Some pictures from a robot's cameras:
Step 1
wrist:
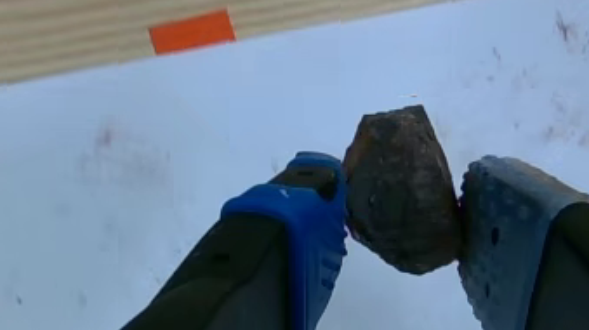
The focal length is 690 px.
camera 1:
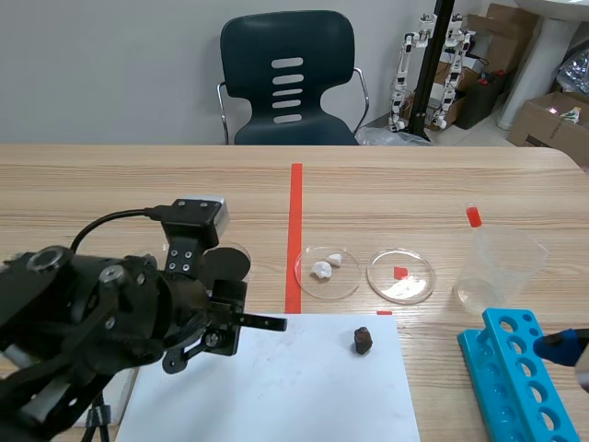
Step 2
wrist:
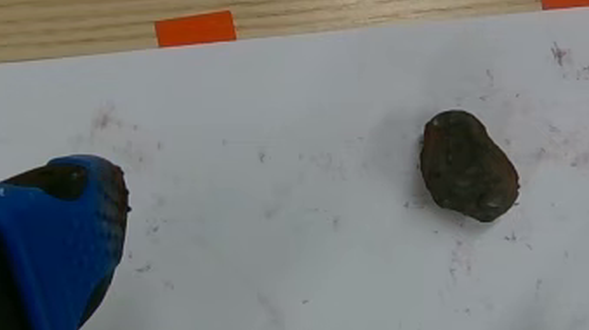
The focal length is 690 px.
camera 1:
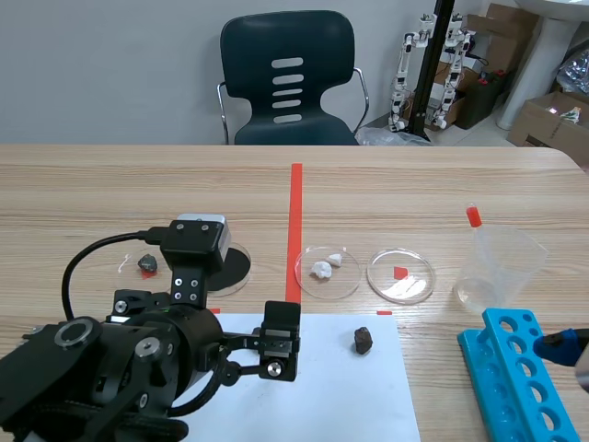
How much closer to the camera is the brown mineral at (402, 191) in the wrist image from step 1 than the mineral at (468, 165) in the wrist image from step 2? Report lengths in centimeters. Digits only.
2.1
